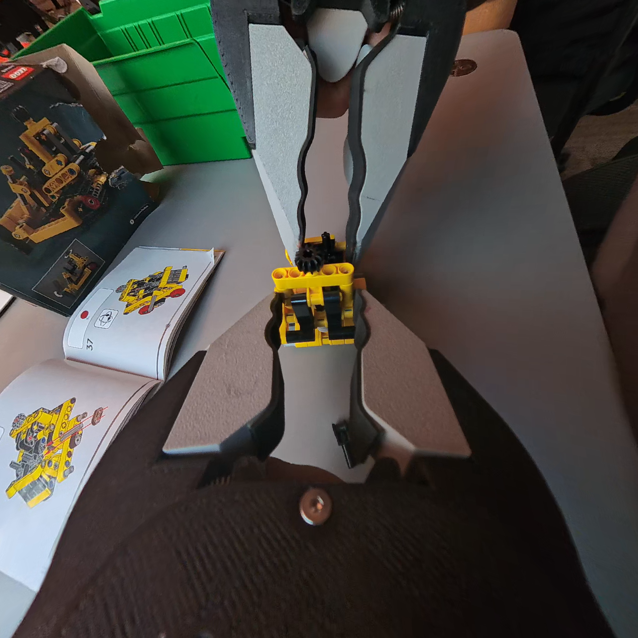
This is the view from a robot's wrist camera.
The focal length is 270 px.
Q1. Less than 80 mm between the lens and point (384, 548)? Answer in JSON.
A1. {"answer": true}

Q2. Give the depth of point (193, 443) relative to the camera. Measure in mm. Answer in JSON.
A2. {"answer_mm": 64}

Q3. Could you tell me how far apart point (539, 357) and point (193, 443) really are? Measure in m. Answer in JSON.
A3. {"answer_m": 0.177}

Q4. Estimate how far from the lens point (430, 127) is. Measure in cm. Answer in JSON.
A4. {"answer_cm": 26.1}

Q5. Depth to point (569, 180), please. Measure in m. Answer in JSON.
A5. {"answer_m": 0.261}

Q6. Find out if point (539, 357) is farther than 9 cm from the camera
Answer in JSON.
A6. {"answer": true}

